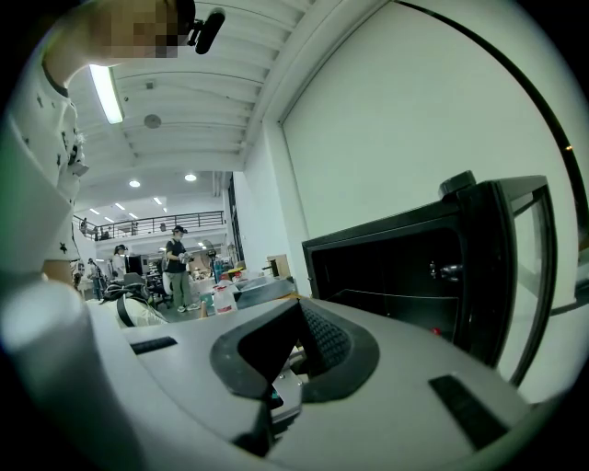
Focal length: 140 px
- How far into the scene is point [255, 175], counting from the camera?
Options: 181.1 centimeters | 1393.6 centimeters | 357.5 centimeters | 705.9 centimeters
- 181.1 centimeters
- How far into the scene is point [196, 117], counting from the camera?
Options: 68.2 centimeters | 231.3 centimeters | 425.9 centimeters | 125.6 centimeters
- 125.6 centimeters
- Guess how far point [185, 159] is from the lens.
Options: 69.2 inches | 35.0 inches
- 69.2 inches
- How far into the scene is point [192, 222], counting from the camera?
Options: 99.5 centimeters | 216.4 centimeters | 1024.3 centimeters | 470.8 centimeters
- 470.8 centimeters
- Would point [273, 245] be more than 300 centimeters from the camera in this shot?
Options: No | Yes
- No
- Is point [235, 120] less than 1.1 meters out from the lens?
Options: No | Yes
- No
